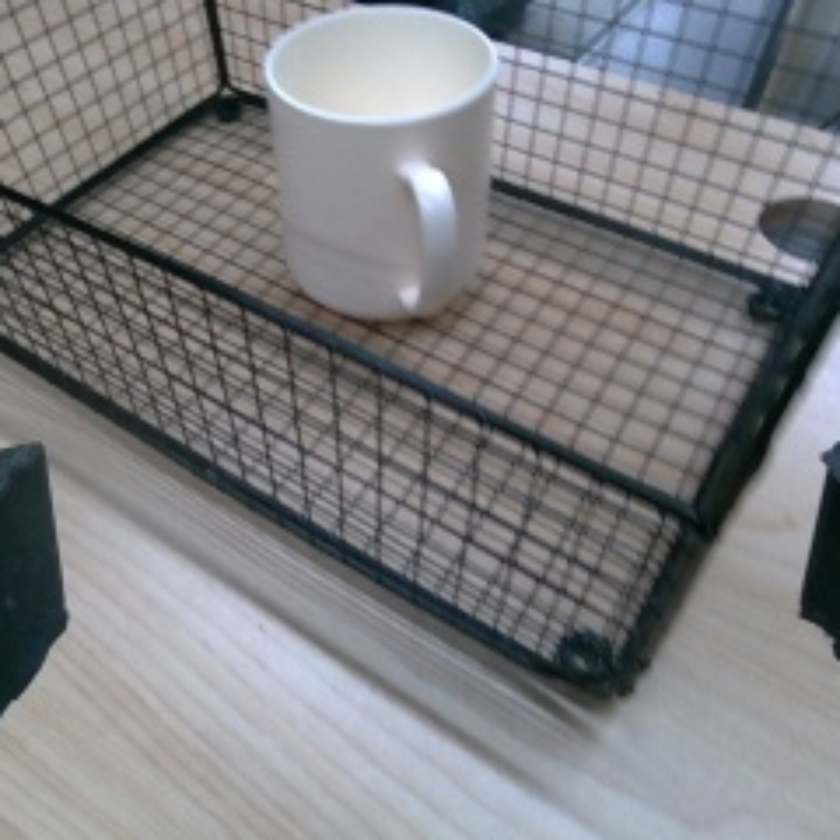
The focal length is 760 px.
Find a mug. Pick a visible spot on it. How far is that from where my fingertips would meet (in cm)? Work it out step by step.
Where the fingertips would meet: pixel (426, 463), depth ≈ 11.2 cm
Mug: pixel (383, 159), depth ≈ 24.5 cm
Ahead = object depth − fingertip depth = 24.5 − 11.2 = 13.3 cm
Right of the fingertips ≈ -0.3 cm
Down from the fingertips ≈ -9.0 cm
Distance = √(ahead² + right² + down²) = √(13.3² + (-0.3)² + (-9.0)²) = 16.1 cm
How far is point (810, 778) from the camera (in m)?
0.205
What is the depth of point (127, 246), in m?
0.203
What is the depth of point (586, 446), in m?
0.273
